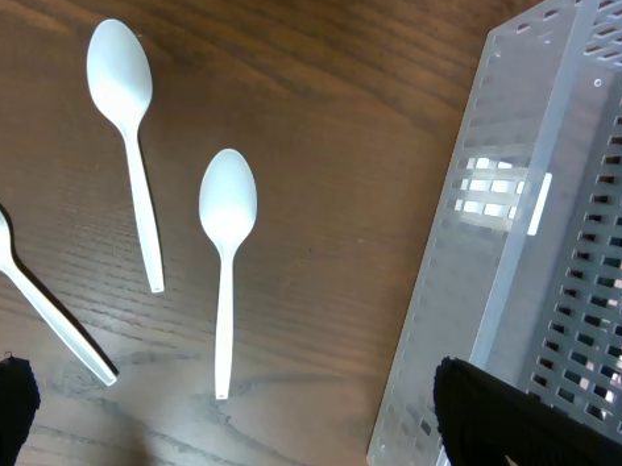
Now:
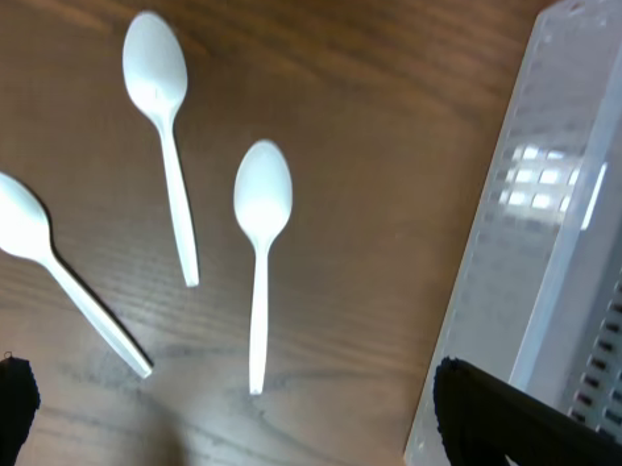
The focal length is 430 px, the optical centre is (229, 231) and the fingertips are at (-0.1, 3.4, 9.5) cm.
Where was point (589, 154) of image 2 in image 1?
[533, 166]
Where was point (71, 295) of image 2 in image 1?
[33, 303]
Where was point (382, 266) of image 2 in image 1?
[344, 271]
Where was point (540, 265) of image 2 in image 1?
[491, 270]
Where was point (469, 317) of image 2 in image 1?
[428, 321]
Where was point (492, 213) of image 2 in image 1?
[448, 220]
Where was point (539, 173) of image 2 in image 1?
[490, 182]
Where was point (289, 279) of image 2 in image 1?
[254, 284]
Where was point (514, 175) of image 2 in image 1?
[468, 184]
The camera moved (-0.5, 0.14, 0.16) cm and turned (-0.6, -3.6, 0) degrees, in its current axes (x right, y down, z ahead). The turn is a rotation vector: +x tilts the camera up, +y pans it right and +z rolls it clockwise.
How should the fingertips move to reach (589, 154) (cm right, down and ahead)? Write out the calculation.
Same point in image 1: (533, 166)
Lens distortion: small
Corrected for the turn = (533, 166) rotated by (0.6, 3.6, 0) degrees = (576, 158)
Parallax in x = 576 − 589 = -13 px
Pixels from centre = 576 − 229 = 347 px
Depth = (focal length × move right − pixels from centre × move ahead) / parallax = (430 × (-0.5) − 347 × 0.16) / (-13) = (-215 − 55.52) / (-13) = -270.52 / (-13) = 20.8 cm
Right of the camera ≈ 17.7 cm
Down from the camera ≈ -3.8 cm
From the fingertips = (right, down, depth) − fingertips = (17.7, -3.8, 20.8) − (-0.1, 3.4, 9.5) = (17.8, -7.2, 11.3) cm
Between the fingers? no
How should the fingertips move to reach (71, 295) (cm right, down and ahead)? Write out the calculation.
Same point in image 1: (33, 303)
Lens distortion: small
Corrected for the turn = (33, 303) rotated by (0.6, 3.6, 0) degrees = (65, 297)
Parallax in x = 65 − 71 = -6 px, too small to triangulate
Depth by eye ≈ 27.8 cm
Right of the camera = (x − centre x) × depth / focal length = (71 − 229) × 27.8 / 430 = -10.2 cm
Down from the camera = (y − centre y) × depth / focal length = (295 − 231) × 27.8 / 430 = 4.1 cm
From the fingertips = (right, down, depth) − fingertips = (-10.2, 4.1, 27.8) − (-0.1, 3.4, 9.5) = (-10.1, 0.7, 18.3) cm
Between the fingers? no
